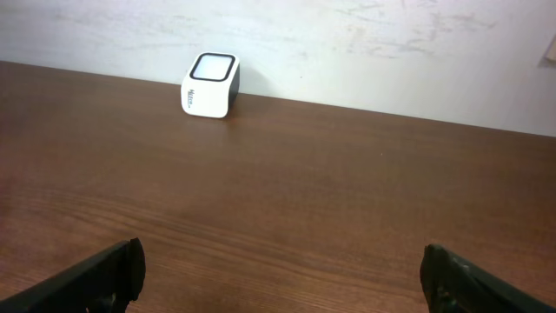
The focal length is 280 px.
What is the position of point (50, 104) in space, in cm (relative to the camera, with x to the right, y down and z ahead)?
(-42.5, -9.6, 52.8)

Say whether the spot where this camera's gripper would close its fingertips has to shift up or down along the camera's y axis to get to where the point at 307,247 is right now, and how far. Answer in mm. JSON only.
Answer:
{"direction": "down", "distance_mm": 61}

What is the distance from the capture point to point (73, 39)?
674 mm

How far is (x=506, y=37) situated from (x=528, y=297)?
0.593m

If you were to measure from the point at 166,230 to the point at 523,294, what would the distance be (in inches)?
11.80

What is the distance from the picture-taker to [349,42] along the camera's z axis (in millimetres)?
544

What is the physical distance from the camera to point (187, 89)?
515 mm

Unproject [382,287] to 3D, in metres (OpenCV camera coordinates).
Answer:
(0.100, 0.124, 0.263)

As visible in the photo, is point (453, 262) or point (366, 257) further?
point (366, 257)

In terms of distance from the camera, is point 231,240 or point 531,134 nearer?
point 231,240

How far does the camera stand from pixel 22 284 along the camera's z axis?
24.6 centimetres

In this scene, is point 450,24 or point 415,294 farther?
point 450,24

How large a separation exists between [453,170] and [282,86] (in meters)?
0.368

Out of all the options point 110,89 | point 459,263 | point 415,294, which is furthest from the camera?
point 110,89

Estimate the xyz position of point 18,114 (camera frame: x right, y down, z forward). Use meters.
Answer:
(-0.454, -0.073, 0.493)

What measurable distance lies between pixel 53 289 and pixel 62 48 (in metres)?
0.847

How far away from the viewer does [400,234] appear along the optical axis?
1.038 feet

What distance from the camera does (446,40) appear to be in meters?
0.505

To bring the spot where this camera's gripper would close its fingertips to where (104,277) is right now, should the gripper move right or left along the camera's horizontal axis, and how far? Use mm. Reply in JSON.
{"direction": "left", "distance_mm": 47}

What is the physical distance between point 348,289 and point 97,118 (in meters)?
0.486

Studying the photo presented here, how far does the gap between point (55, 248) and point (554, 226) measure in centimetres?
56.1

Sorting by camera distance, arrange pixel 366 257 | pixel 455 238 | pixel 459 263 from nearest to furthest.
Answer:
1. pixel 459 263
2. pixel 366 257
3. pixel 455 238

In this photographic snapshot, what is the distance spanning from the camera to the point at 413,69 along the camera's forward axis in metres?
0.545

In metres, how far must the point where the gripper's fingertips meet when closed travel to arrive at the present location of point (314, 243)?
0.217

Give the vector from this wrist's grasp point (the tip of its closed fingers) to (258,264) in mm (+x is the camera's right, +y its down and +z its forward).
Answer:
(-16, 72, 180)

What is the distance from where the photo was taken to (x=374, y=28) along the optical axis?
521 mm

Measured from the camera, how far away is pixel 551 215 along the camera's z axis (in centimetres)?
35.5
